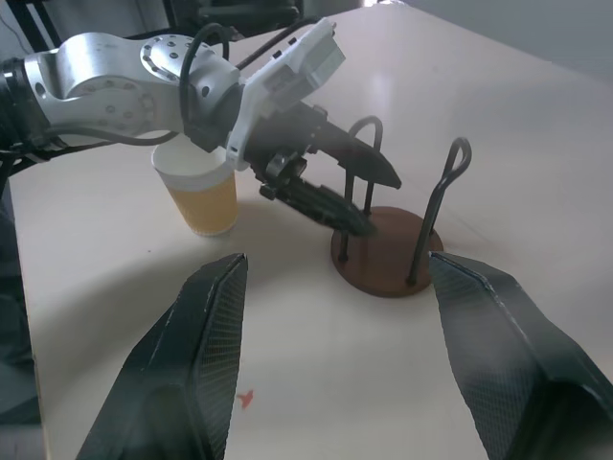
Tell which is farther away: pixel <249, 235> or pixel <290, 172>.
pixel <249, 235>
How far would I have to move to get from pixel <79, 359> to pixel <375, 319> in a straight line?
24.2 centimeters
Tell me how far into the scene pixel <194, 333> sits, measured from the camera.
6.6 centimeters
Quick check: how far is pixel <47, 336> from pixel <194, 333>?
32.4 centimeters
Looking at this photo, what's the depth of pixel <79, 359>?
30.1 centimeters
